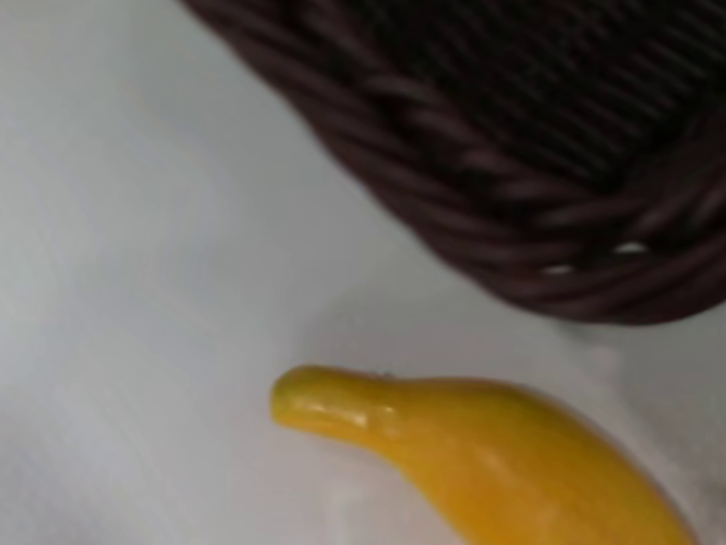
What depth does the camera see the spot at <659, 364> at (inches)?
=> Close to 8.9 inches.
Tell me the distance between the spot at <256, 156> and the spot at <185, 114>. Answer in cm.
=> Approximately 2.3 centimetres.
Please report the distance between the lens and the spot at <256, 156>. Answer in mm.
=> I'd say 252 millimetres.
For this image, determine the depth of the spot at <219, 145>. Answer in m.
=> Looks like 0.253 metres.
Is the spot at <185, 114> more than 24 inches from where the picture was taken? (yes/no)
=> no
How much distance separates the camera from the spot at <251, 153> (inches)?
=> Looks like 9.9 inches.
